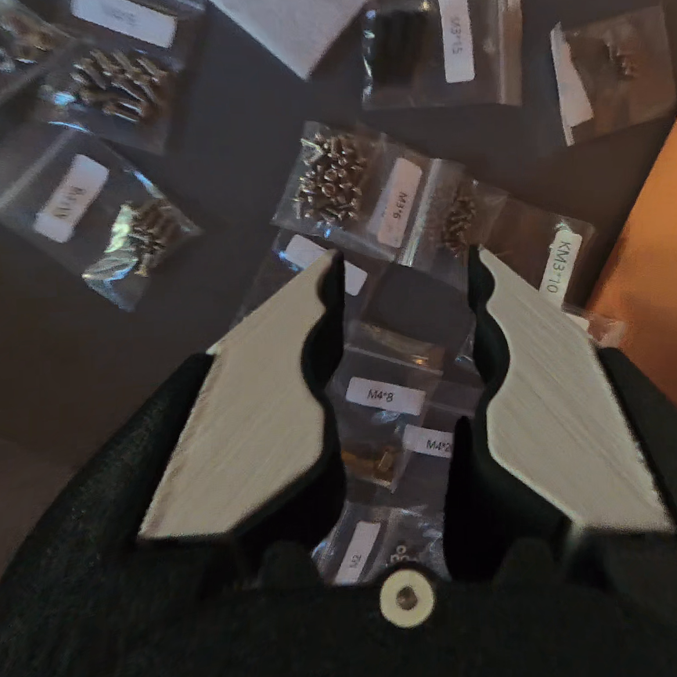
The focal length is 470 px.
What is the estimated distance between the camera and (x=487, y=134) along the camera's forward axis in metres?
0.162

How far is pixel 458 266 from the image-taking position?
172 millimetres

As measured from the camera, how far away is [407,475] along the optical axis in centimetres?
18.8

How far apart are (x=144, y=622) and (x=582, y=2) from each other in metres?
0.212

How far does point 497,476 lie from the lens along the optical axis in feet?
0.226

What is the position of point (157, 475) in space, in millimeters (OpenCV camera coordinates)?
(-25, 19, 77)

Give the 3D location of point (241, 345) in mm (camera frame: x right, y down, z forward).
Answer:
(-18, 0, 99)

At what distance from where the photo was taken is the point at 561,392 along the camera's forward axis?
79 mm

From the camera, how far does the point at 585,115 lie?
158mm

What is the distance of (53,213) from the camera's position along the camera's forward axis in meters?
0.170

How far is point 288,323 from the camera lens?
0.339 ft

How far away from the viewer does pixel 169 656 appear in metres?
0.053

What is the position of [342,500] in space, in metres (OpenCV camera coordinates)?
(0.002, 0.026, 0.082)
